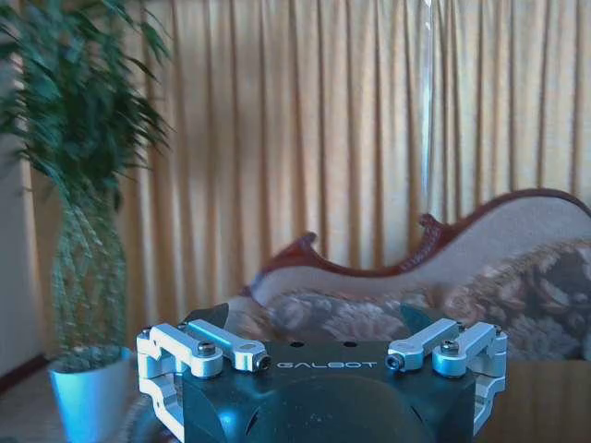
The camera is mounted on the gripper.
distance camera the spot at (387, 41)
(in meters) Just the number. 2.174
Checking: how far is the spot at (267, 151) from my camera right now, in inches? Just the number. 89.3
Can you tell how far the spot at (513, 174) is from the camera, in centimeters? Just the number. 223.4
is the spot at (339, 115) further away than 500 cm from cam no
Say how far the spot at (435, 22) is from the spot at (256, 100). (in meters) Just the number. 1.167
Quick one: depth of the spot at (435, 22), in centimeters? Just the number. 215.9
